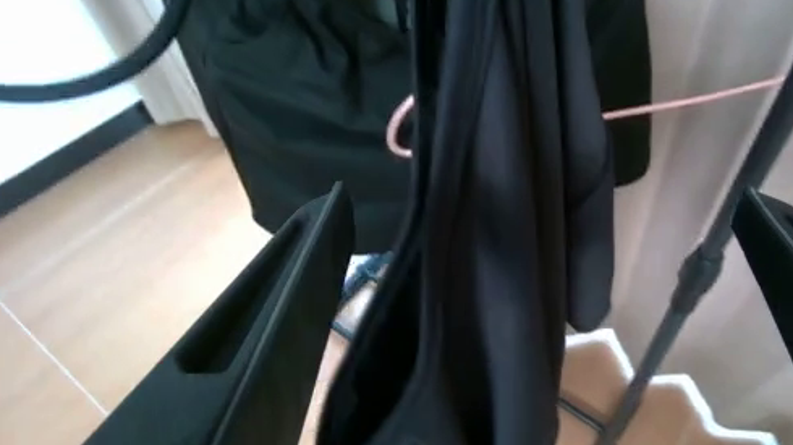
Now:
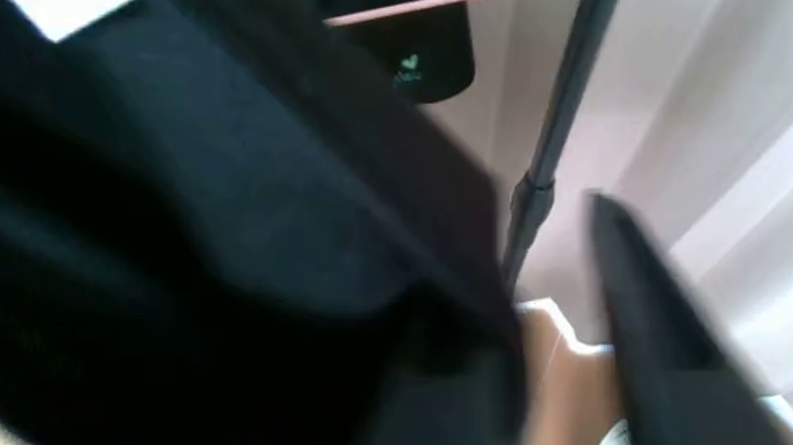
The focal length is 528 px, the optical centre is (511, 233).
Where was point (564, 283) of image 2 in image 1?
[705, 363]
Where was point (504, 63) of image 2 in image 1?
[671, 149]
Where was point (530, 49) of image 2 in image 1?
[699, 139]
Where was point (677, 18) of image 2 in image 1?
out of view
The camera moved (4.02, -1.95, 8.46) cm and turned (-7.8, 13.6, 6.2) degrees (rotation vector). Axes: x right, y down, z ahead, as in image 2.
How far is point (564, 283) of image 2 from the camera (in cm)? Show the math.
Match in image 1: (705, 363)
Lens distortion: small
Without the rotation = (705, 363) rotated by (7.8, -13.6, -6.2) degrees = (577, 270)
Disparity in x = 577 - 564 = 13 px
Pixels from centre = 577 - 511 = 66 px
Depth = (focal length * move right - pixels from centre * move ahead) / disparity = (528 * 4.02 - 66 * 8.46) / 13 = (2122.56 - 558.36) / 13 = 1564.2 / 13 = 120.3 cm
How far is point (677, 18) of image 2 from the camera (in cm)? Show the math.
Match in image 1: out of view, so can't triangulate
Depth by eye ~ 56.7 cm
